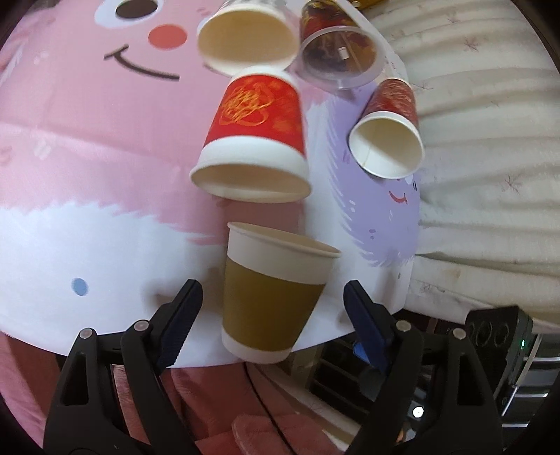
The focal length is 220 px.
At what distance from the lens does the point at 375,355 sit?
6.8 centimetres

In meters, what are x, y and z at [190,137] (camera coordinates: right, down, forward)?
(-0.061, -0.061, 0.139)

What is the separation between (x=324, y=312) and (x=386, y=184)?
8.35 inches

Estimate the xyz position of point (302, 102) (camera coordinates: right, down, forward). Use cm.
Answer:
(2.9, -12.2, 19.7)

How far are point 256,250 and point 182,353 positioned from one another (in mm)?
117

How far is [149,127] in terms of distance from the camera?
0.397ft

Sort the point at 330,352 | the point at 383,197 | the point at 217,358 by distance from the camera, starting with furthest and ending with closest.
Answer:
the point at 330,352 → the point at 383,197 → the point at 217,358

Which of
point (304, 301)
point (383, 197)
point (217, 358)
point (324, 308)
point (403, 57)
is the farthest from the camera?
point (403, 57)

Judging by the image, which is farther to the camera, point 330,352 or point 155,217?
point 330,352

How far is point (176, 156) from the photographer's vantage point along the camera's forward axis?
135mm

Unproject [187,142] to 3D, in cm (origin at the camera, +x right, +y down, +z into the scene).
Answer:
(-6.2, -5.7, 13.8)

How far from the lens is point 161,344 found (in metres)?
0.064

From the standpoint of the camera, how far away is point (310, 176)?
20.6 centimetres

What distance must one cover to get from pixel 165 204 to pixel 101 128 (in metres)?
0.075

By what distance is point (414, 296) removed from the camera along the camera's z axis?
37.6 centimetres

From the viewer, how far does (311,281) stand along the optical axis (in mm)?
113

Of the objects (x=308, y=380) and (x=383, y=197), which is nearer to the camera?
(x=383, y=197)

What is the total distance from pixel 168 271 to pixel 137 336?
0.077 meters

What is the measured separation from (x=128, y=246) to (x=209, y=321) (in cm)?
8.5

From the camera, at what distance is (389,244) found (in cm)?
31.2

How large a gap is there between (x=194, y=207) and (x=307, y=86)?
17.5 centimetres

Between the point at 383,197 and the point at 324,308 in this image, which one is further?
the point at 383,197

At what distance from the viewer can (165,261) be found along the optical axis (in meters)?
0.134
